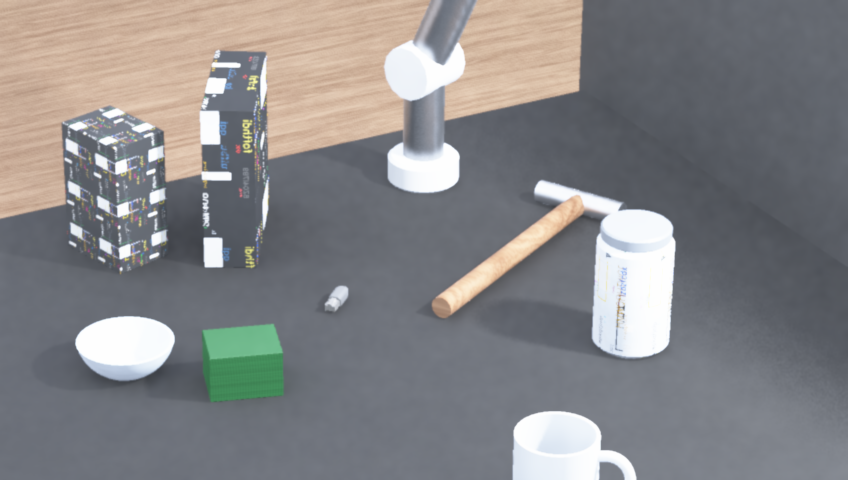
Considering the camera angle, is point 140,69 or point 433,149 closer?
point 433,149

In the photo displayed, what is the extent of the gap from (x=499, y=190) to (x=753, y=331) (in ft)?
1.424

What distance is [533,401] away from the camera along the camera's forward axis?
8.848ft

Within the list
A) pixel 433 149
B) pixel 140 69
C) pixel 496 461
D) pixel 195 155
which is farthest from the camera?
pixel 140 69

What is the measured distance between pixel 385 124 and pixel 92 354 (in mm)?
2090

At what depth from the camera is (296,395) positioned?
8.864 ft

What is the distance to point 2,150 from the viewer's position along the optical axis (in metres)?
4.669

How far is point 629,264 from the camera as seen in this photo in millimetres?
2722

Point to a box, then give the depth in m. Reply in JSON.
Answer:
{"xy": [242, 363], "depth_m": 2.673}

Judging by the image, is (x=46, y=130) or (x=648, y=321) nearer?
(x=648, y=321)

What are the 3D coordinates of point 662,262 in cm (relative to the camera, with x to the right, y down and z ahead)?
(24.9, 2.4, 273.0)

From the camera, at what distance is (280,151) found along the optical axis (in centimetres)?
468.1

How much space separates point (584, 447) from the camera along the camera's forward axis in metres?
2.502

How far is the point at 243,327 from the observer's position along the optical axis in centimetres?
272.2

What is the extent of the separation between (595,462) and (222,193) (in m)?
0.649

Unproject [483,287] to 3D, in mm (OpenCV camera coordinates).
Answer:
(66, 53, 2895)

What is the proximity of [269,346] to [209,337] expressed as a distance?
2.57 inches

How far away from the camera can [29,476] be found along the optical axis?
2.556m
